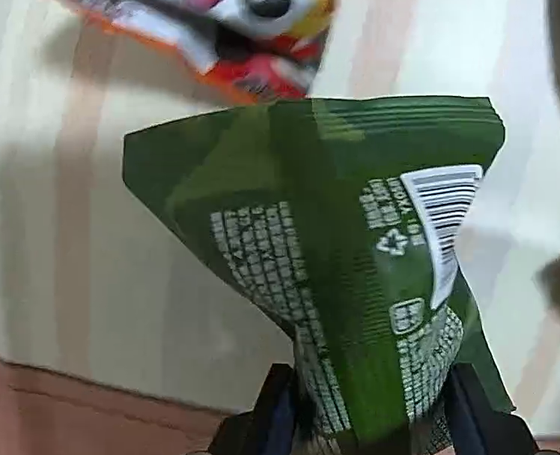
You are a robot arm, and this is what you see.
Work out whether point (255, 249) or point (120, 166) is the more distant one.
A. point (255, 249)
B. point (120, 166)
B.
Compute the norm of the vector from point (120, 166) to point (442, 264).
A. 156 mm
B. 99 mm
B.
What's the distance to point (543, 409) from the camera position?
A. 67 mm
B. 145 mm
B.
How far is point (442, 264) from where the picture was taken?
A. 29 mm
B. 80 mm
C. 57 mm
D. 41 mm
B.
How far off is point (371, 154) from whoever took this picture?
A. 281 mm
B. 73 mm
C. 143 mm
B.
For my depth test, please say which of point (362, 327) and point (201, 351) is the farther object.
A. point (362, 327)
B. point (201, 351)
B.
